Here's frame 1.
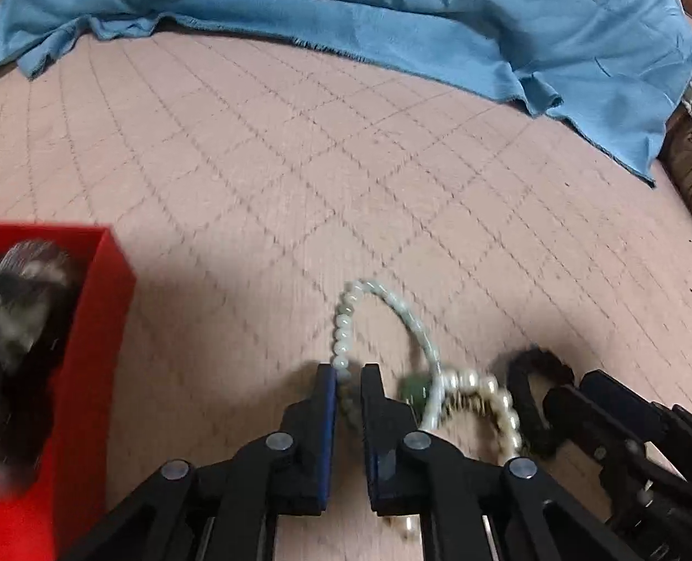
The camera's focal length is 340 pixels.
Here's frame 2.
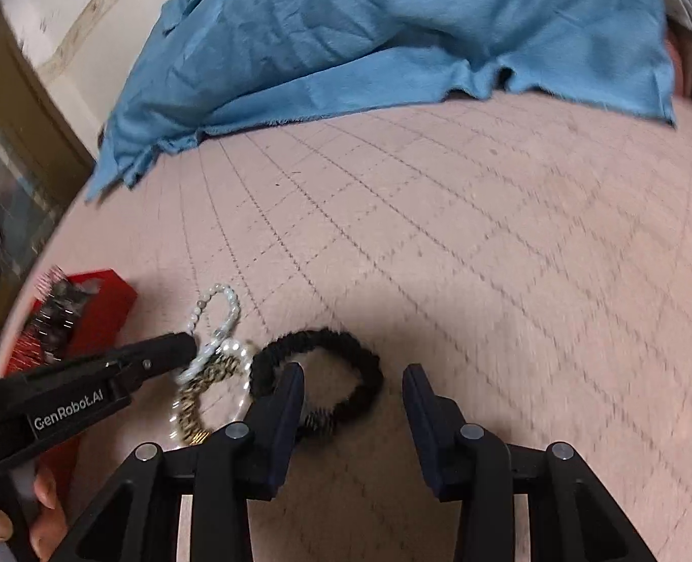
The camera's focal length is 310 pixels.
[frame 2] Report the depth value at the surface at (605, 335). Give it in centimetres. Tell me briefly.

10.0 centimeters.

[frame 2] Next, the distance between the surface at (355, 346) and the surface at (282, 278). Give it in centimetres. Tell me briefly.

The distance is about 6.6 centimeters.

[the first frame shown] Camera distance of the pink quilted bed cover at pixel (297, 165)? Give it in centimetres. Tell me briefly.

The camera is 17.4 centimeters from the pink quilted bed cover at pixel (297, 165).

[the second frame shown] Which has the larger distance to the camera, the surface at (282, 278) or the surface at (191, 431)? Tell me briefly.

Farther: the surface at (282, 278)

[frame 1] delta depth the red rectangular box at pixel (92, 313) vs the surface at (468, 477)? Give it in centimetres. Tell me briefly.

Close to 2.4 centimeters.

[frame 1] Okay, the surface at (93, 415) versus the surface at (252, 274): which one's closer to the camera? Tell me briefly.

The surface at (93, 415) is in front.

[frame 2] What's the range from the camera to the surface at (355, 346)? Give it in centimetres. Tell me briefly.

Approximately 14.0 centimeters.

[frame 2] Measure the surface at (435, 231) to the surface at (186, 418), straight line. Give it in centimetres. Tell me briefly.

About 17.1 centimeters.

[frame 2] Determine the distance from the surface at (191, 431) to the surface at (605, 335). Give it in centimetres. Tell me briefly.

Close to 20.6 centimeters.

